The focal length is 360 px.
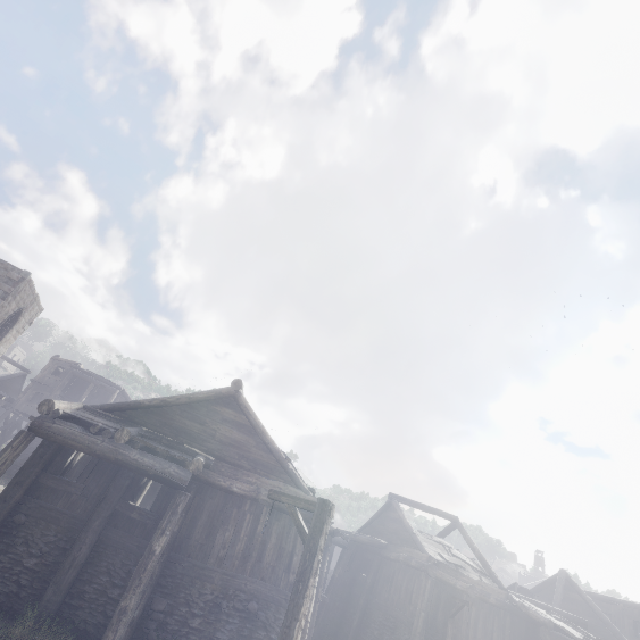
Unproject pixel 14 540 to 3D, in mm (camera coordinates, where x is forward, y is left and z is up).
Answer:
(10219, 8687, -6247)

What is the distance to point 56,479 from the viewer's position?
11.1m

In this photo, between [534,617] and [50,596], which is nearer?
[50,596]

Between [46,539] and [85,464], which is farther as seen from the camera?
[85,464]

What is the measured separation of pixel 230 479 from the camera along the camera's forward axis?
41.6 ft

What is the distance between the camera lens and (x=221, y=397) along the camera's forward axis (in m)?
13.5

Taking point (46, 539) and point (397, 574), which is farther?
point (397, 574)

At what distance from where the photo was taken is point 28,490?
10.8 metres

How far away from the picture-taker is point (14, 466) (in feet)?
105

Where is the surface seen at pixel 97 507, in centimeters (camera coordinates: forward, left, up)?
(1092, 674, -566)

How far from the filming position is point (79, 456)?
44.1 feet

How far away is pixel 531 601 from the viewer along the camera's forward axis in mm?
21614

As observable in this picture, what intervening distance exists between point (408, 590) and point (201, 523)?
13.2m

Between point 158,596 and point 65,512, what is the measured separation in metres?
3.71

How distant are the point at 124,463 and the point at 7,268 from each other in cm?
1907

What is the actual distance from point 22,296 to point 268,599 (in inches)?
907

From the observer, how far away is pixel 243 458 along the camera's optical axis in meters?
13.2

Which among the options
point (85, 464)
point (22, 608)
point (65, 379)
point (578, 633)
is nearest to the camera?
point (22, 608)

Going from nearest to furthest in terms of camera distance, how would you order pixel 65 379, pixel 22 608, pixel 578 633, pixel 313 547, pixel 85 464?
pixel 313 547, pixel 22 608, pixel 85 464, pixel 578 633, pixel 65 379

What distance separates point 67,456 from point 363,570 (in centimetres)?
1987

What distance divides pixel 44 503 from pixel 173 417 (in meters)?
4.18

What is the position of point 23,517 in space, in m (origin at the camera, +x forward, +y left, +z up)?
(10.45, 8.63, -5.74)

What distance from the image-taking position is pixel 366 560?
937 inches
